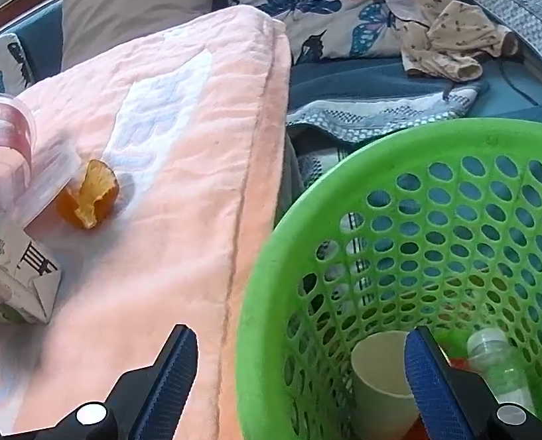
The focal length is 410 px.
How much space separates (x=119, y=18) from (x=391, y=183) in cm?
107.4

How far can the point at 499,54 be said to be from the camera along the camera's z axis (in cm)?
76.8

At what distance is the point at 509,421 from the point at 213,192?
0.209m

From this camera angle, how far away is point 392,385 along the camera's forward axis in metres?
0.275

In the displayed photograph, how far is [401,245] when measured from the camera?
265 mm

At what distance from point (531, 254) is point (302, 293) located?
0.625ft

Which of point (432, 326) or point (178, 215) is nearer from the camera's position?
point (178, 215)

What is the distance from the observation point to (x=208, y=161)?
0.274 m

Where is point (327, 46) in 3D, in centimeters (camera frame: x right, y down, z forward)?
(13.3, -42.9, 93.8)

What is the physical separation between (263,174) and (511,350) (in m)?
0.279

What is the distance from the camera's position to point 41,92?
1.678 feet

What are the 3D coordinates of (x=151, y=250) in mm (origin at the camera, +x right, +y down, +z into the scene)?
(-70, 18, 232)

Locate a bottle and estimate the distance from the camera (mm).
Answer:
[500,365], 311 mm

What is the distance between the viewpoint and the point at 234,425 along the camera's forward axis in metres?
0.152

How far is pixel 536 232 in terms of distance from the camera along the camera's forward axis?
247 mm

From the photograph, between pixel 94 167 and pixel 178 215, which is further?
pixel 94 167

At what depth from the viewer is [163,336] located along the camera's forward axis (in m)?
0.189

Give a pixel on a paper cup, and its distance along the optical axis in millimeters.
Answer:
(381, 388), 272 millimeters

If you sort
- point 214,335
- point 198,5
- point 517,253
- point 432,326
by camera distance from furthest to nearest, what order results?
point 198,5
point 432,326
point 517,253
point 214,335
